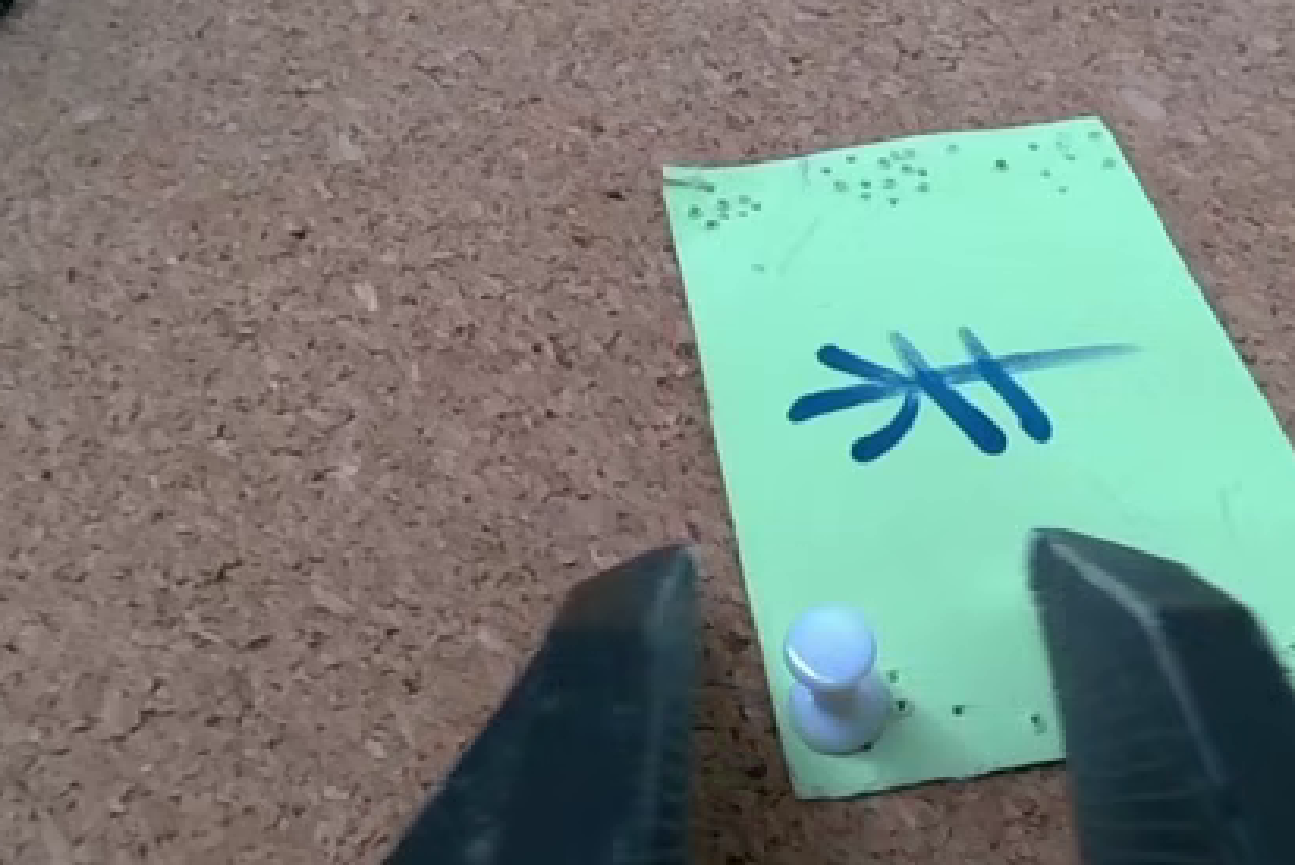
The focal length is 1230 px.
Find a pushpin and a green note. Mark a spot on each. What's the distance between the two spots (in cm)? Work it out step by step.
Pushpin: pixel (831, 640), depth ≈ 9.2 cm
Green note: pixel (991, 338), depth ≈ 12.6 cm
Offset across the image ≈ 3.2 cm
Depth offset = 12.6 - 9.2 = 3.4 cm
Distance = √(offset across the image² + depth offset²) = √(3.2² + 3.4²) = 4.7 cm
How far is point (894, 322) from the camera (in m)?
0.13
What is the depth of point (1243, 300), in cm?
12.9
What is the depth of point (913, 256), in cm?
13.3
